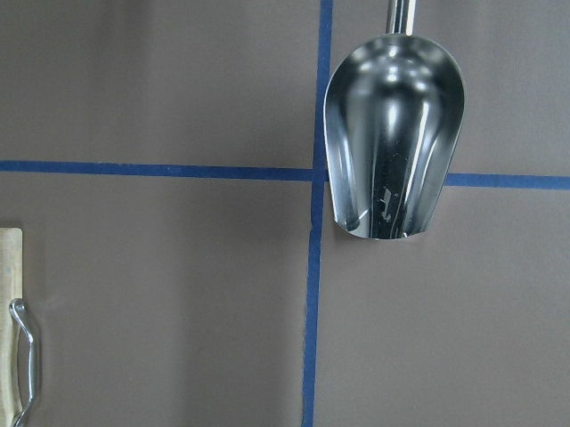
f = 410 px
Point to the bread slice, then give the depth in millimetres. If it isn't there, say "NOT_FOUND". NOT_FOUND
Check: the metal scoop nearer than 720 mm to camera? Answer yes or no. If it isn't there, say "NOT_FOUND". yes
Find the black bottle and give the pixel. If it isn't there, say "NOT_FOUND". NOT_FOUND
